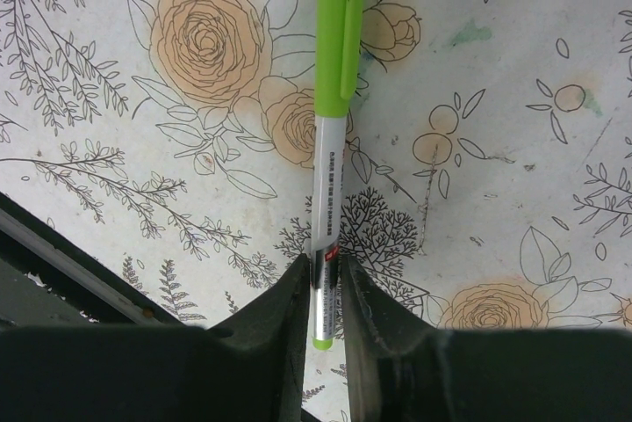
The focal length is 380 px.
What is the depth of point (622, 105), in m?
0.11
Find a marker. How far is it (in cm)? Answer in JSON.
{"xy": [342, 74], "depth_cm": 10.8}
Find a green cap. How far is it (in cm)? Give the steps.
Location: (340, 44)
Endpoints: (316, 57), (358, 58)
Size in the image = √((358 - 316)² + (58 - 57)²) = 42 px
Actual size ≈ 1.2 cm
Depth = focal length · actual size / size in the image = 380 · 1.2 / 42 = 10.9 cm
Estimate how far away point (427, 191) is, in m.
0.13
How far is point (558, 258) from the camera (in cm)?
13.6
